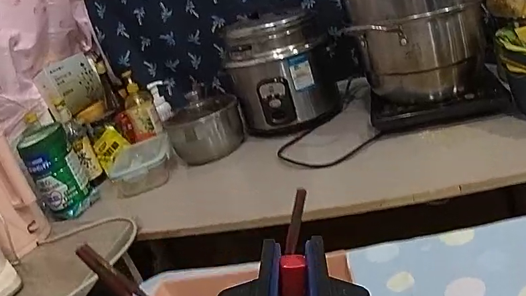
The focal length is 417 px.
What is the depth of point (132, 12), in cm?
118.9
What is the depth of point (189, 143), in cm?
93.1
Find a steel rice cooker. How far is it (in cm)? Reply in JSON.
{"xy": [279, 75], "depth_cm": 88.8}
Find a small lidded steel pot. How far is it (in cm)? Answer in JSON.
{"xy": [204, 129], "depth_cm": 91.6}
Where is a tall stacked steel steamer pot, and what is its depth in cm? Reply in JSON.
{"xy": [412, 14], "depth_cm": 69.5}
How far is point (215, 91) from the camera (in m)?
1.291
